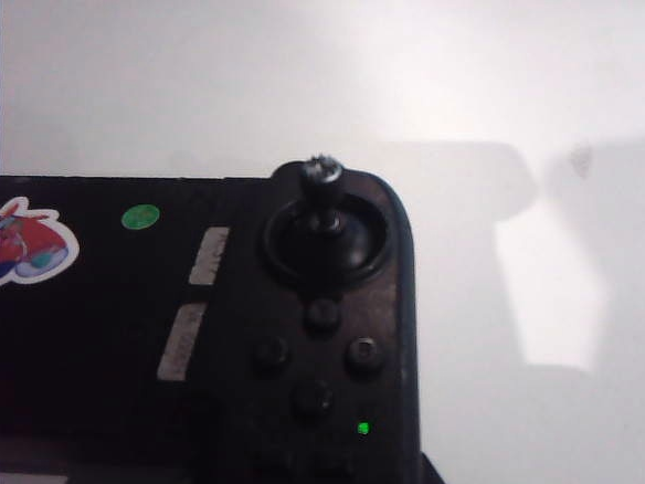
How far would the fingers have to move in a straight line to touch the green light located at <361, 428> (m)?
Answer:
0.014 m.
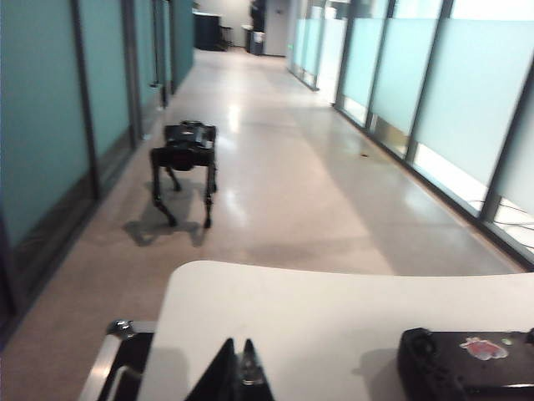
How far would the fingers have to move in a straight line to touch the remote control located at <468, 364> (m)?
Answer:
0.424 m.
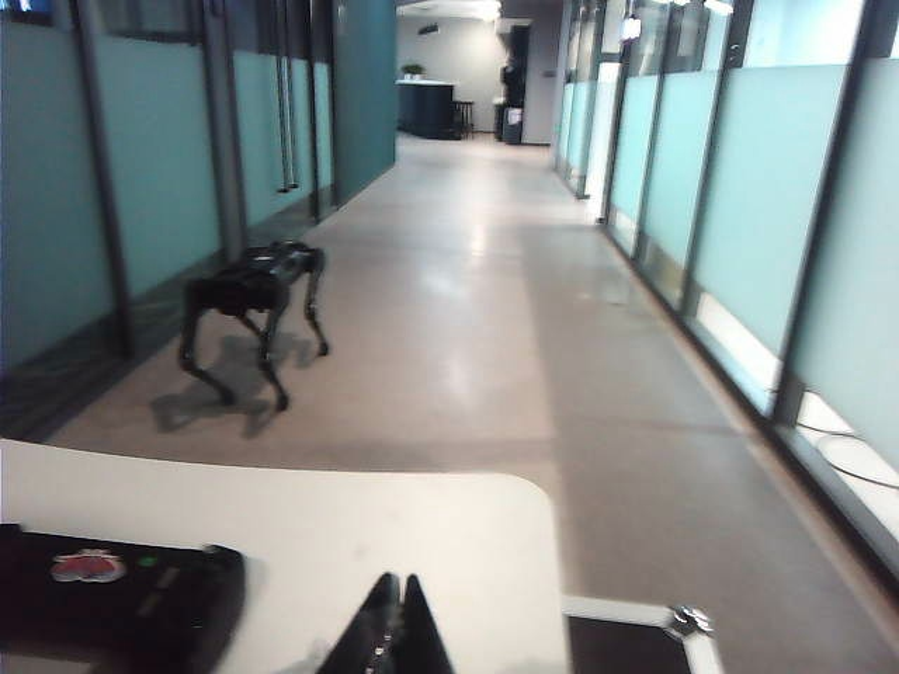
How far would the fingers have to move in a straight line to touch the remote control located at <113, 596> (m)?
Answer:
0.422 m.
